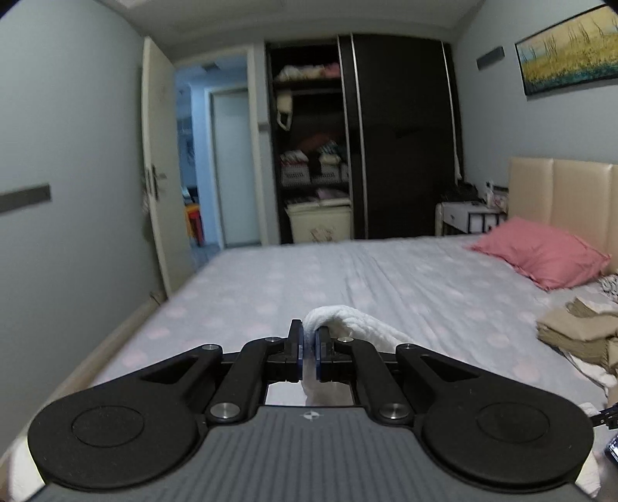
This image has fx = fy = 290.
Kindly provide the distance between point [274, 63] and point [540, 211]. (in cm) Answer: My estimate is 249.5 centimetres.
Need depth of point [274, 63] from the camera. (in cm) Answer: Approximately 224.5 centimetres.
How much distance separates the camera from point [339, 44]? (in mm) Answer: Roughly 2082 millimetres from the viewpoint.
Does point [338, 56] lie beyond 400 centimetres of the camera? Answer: No.
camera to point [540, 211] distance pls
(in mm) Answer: Looks like 1295 millimetres.
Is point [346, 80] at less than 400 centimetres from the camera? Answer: Yes.
